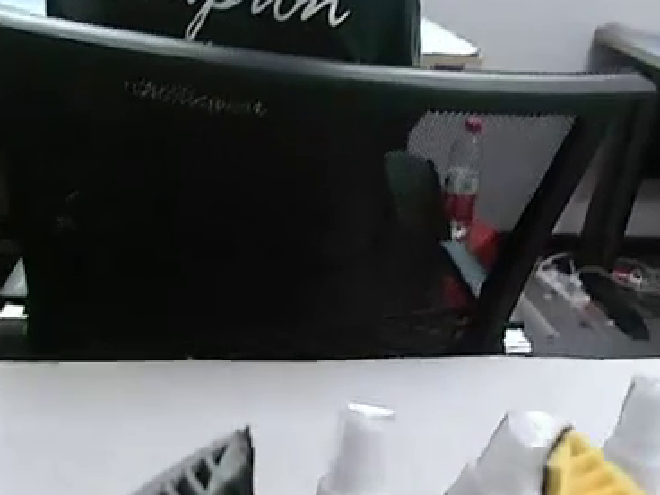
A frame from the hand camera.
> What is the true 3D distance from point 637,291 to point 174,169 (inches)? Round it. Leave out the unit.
59
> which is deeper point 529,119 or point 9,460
point 529,119
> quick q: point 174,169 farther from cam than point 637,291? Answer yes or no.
No.
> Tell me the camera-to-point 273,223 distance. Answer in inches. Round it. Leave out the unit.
23
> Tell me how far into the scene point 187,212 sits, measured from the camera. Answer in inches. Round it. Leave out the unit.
23
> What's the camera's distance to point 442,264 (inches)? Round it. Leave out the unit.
25
